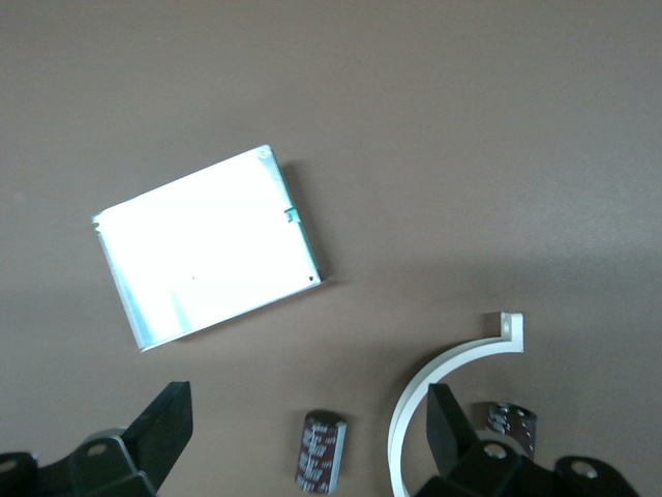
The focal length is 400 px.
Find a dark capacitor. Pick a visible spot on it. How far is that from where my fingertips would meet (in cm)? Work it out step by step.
Where the fingertips would meet: pixel (309, 404), depth ≈ 16.4 cm
Dark capacitor: pixel (323, 449), depth ≈ 26.7 cm
Forward = object depth − fingertip depth = 26.7 − 16.4 = 10.3 cm
Right of the fingertips ≈ 0.3 cm
Down from the fingertips ≈ 6.9 cm
Straight-line distance = √(forward² + right² + down²) = √(10.3² + 0.3² + 6.9²) = 12.4 cm
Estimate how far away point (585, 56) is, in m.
0.288
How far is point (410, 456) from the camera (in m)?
0.291
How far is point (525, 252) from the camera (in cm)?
28.8
